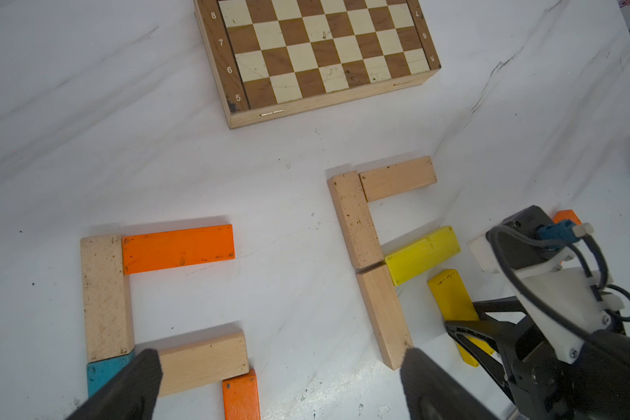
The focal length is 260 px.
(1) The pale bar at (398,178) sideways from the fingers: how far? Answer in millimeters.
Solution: 122 millimeters right
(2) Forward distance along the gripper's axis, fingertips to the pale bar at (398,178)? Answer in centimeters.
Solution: 20.2 centimeters
